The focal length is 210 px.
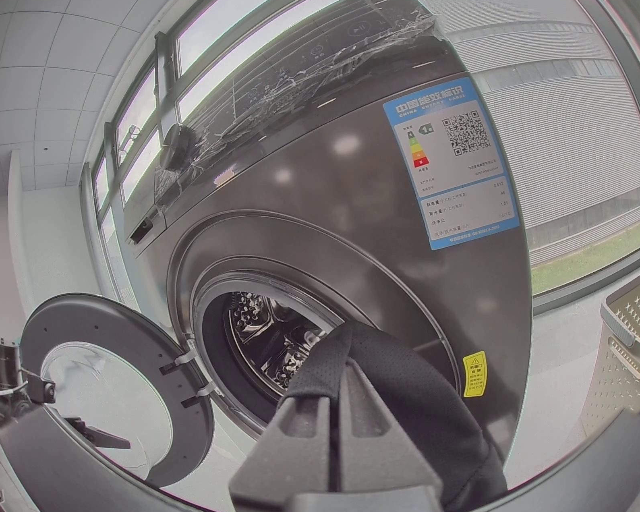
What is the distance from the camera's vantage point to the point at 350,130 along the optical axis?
13.6cm

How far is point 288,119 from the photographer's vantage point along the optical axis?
150mm

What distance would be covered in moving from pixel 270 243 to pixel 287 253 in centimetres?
2.1

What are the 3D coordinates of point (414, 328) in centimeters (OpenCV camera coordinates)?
(7.9, 6.1, 16.1)

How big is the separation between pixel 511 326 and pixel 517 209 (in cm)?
9.1

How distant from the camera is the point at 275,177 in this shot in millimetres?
171

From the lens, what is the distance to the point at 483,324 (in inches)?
5.19

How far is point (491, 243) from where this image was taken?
0.386 ft

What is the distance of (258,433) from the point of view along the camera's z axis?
1.155 ft

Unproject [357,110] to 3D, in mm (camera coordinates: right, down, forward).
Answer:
(26, -105, 129)

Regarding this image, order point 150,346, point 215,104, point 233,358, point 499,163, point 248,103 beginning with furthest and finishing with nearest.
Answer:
point 233,358, point 150,346, point 215,104, point 248,103, point 499,163

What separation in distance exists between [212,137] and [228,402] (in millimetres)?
468

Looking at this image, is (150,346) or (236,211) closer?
(236,211)

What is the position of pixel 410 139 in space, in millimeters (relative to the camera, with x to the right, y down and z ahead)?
(61, -79, 122)

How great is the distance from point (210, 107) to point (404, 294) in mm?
273

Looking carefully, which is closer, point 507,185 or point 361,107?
point 507,185

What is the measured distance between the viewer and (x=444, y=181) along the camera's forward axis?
12.1 cm

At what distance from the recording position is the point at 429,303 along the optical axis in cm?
14.7

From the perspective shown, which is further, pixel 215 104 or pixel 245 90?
pixel 215 104

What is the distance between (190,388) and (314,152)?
0.434m

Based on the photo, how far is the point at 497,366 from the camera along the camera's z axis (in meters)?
0.132

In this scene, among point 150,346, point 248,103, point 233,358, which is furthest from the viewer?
point 233,358

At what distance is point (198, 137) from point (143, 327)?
32.9 centimetres
